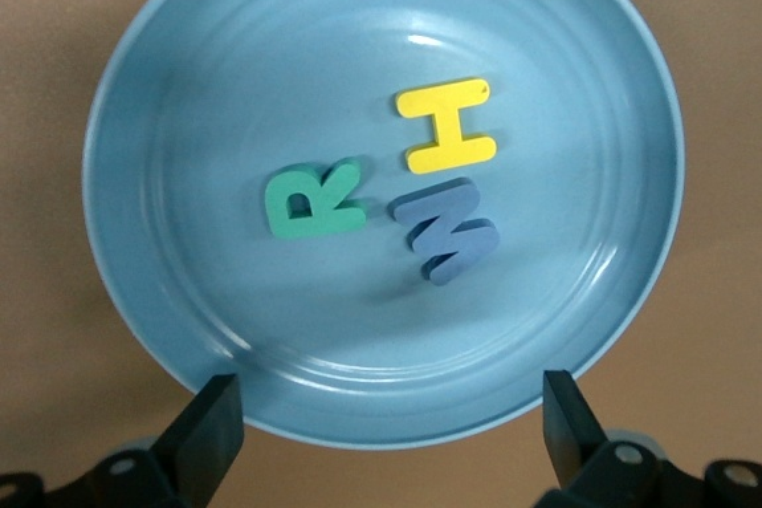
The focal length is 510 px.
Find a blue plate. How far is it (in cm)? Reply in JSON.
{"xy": [269, 57], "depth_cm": 16.6}
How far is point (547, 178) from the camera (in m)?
0.20
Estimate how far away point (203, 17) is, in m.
0.15
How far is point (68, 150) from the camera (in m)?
0.17
